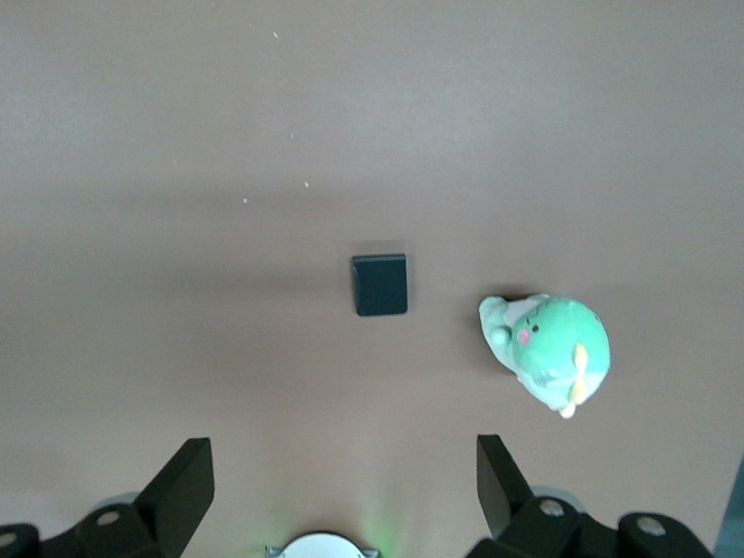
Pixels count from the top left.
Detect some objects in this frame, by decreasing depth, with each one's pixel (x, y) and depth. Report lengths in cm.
1. dark teal box: [380, 280]; 61.3 cm
2. green plush toy: [557, 348]; 47.0 cm

